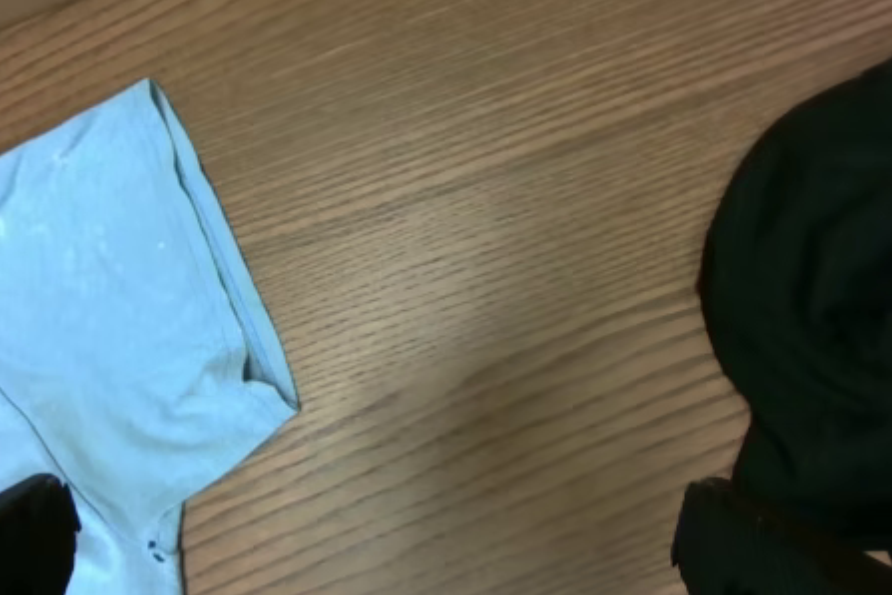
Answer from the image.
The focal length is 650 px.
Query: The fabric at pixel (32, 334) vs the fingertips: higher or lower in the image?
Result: higher
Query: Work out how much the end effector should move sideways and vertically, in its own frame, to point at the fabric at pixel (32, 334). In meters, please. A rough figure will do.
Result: left: 0.18m, down: 0.09m
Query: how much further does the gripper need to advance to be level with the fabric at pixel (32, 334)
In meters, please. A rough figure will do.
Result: 0.21m
